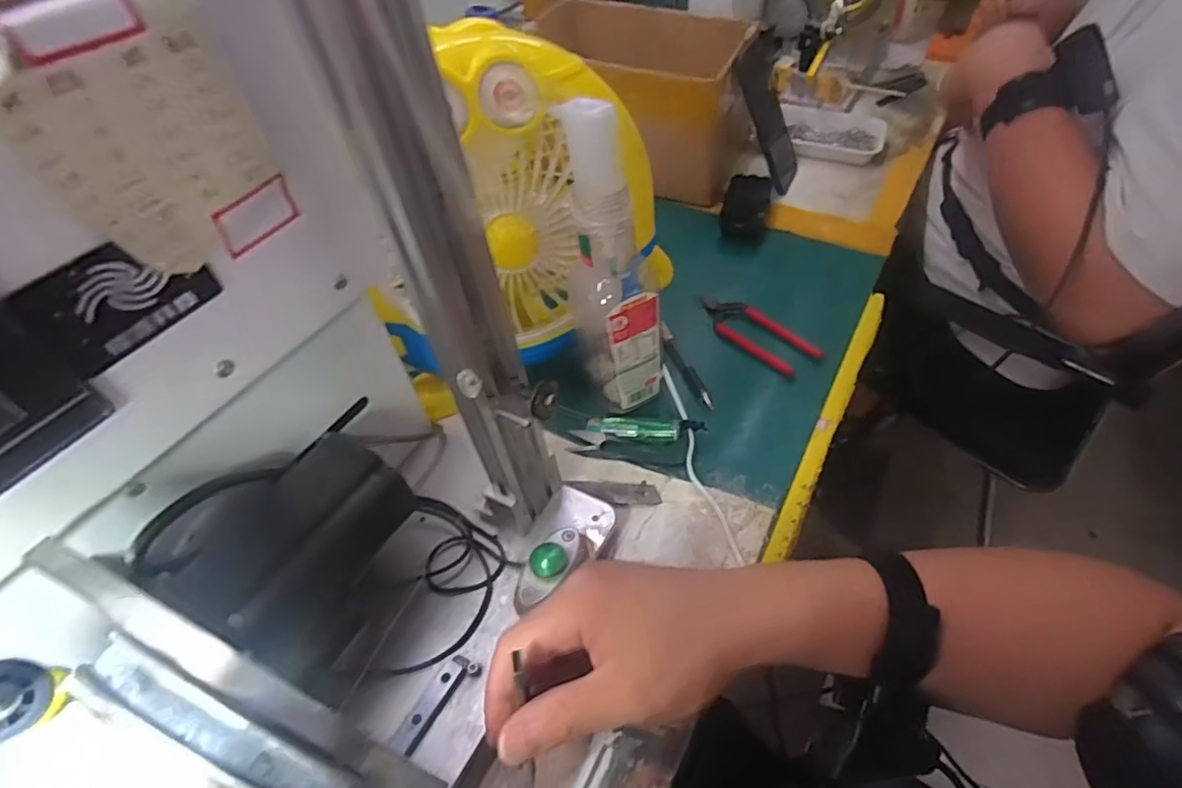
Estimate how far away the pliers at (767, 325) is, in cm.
58.0
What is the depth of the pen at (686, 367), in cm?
55.6
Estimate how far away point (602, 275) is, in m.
0.42
